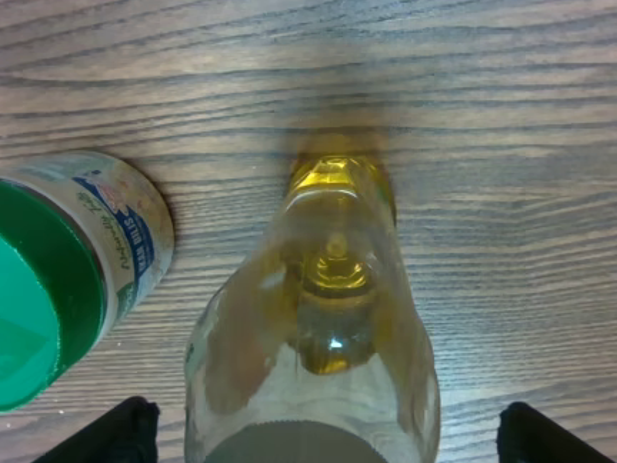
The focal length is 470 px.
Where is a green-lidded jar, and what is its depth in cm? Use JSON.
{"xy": [30, 247], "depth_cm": 12.4}
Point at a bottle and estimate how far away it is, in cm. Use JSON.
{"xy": [316, 406], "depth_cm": 6.5}
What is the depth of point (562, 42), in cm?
16.9
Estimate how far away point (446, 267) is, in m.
0.201
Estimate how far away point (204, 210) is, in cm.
19.7
